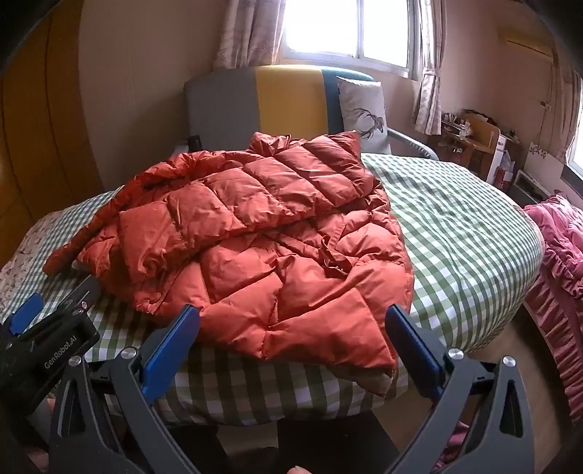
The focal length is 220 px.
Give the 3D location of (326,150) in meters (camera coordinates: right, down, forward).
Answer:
(0.067, -0.180, 0.402)

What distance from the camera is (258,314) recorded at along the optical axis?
201mm

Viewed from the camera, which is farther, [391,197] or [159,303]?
[391,197]

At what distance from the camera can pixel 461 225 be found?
15.14 inches

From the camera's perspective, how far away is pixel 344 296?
19.9cm

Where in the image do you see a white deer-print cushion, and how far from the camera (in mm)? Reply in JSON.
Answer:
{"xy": [364, 113], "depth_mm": 1049}

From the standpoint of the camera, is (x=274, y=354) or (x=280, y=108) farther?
(x=280, y=108)

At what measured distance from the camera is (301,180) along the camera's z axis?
35.0 centimetres

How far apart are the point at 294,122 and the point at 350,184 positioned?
3.092 feet

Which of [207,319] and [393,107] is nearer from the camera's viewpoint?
[207,319]

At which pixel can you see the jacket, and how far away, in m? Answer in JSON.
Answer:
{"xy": [262, 233], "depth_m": 0.296}

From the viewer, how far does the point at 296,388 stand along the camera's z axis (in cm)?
19.0

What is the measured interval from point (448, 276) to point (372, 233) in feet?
0.48

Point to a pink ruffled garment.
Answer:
(561, 277)

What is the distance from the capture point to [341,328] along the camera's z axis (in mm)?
173

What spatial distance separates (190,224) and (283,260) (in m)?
0.13

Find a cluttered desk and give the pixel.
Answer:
[477, 146]

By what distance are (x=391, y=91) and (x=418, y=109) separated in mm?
279

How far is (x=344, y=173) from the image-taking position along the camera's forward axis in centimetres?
37.4

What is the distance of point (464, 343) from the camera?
0.729 feet

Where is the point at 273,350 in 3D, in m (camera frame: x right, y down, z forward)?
(-0.015, 0.088, 0.175)
